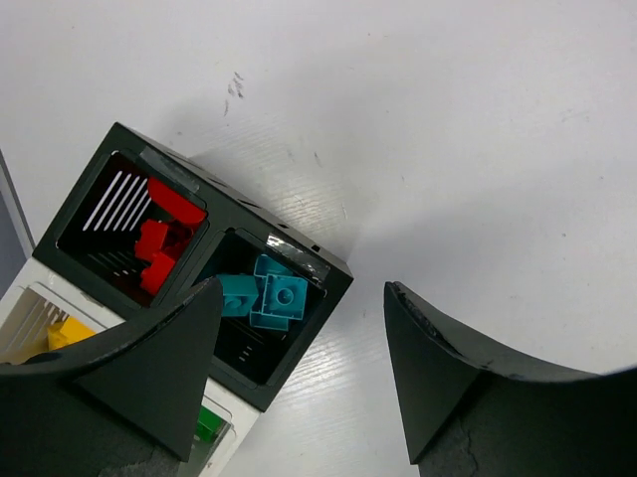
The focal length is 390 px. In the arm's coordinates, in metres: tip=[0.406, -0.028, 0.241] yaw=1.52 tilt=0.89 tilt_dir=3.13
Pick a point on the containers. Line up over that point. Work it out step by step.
Containers: at (231, 207)
Going straight down, the gripper lands at: (316, 270)
Gap right in the image: about -0.055 m
Gap up in the image: about 0.040 m
Image right, in the arm's axes = (cos(yaw), sin(yaw)) = (cos(1.52), sin(1.52)) = (0.051, 0.999)
Image up, in the arm's axes = (-sin(yaw), cos(yaw)) = (-0.999, 0.051)
Move = gap right * image right + gap up * image up = -0.055 * (0.051, 0.999) + 0.040 * (-0.999, 0.051) = (-0.043, -0.053) m
New position = tip + move = (0.406, -0.028) + (-0.043, -0.053) = (0.363, -0.081) m
Distance to move = sqrt((-0.043)^2 + (-0.053)^2) = 0.068 m
Lined up before moving (within 0.02 m)? 0.068 >= 0.02, so no
